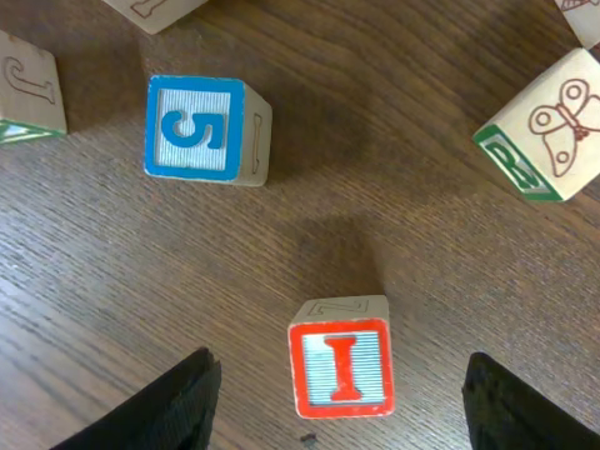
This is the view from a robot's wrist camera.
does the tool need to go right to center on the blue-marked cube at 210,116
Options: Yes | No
No
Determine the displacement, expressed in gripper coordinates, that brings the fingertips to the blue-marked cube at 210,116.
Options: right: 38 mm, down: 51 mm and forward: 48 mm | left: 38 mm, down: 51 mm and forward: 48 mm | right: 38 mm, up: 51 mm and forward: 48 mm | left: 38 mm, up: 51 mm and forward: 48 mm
left: 38 mm, up: 51 mm and forward: 48 mm
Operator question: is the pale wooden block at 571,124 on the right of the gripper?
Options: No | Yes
Yes
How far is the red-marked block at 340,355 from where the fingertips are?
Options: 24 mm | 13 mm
24 mm
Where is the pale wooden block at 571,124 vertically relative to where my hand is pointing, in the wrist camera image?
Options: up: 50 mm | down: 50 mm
up: 50 mm
